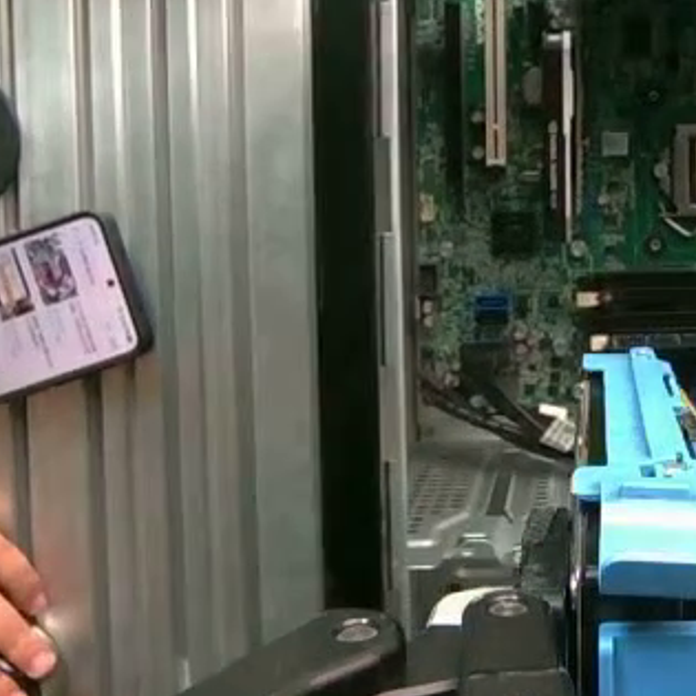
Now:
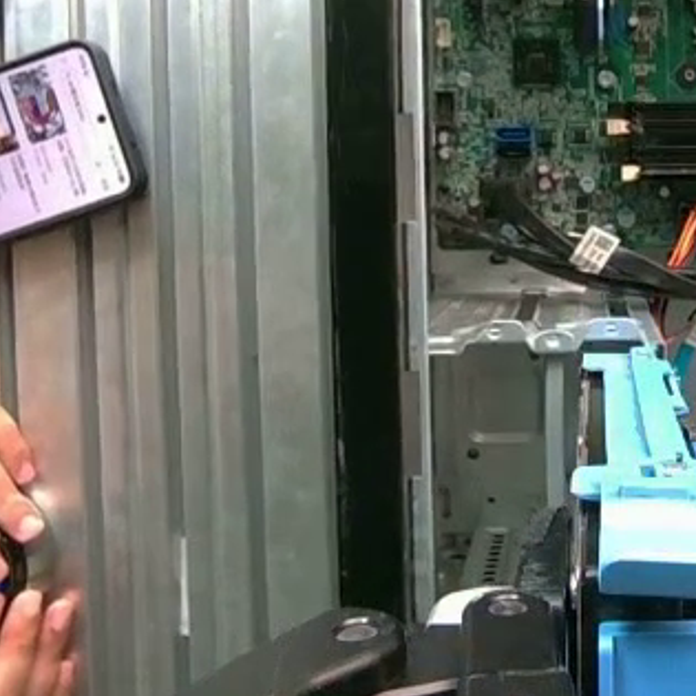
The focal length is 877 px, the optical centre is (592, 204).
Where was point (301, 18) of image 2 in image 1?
[295, 189]
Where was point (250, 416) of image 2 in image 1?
[249, 553]
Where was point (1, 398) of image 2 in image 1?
[16, 536]
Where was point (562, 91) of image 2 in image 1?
[537, 260]
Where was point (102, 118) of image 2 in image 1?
[111, 282]
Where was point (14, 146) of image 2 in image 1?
[29, 308]
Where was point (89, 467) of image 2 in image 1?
[98, 600]
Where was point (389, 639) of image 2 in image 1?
on the gripper
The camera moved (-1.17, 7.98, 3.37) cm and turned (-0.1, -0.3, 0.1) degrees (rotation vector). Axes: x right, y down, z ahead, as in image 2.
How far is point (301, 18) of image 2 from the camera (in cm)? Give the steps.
In image 1: (295, 189)
Lens distortion: small
Without the rotation = (295, 189) rotated by (0.1, 0.3, -0.1) degrees = (300, 188)
Parallax in y = 188 − 18 = 170 px
Pixels from centre = 188 − 204 = -16 px
Depth = (focal length × move down − pixels from centre × move ahead) / parallax = (877 × 7.98 − (-16) × 3.37) / 170 = (6998.46 − (-53.92)) / 170 = 7052.38 / 170 = 41.5 cm
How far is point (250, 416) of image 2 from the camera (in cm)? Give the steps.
In image 1: (249, 553)
Lens distortion: small
Without the rotation = (249, 553) rotated by (0.1, 0.3, -0.1) degrees = (255, 551)
Parallax in y = 551 − 416 = 135 px
Pixels from centre = 551 − 204 = 347 px
Depth = (focal length × move down − pixels from centre × move ahead) / parallax = (877 × 7.98 − 347 × 3.37) / 135 = (6998.46 − 1169.39) / 135 = 5829.07 / 135 = 43.2 cm
